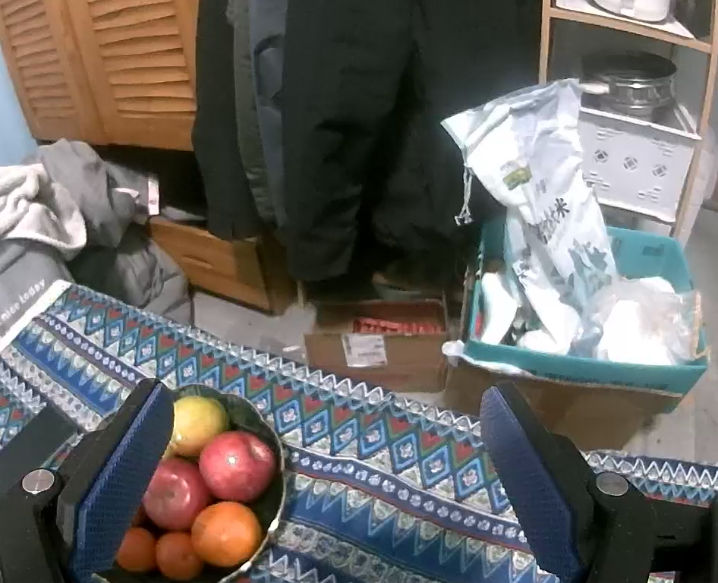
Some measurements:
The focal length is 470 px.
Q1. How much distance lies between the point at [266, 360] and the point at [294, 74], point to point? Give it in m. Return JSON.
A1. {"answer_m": 0.355}

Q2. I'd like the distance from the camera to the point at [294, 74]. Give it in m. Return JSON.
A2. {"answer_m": 0.541}

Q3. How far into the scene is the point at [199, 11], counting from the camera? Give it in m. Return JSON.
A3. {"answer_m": 0.588}

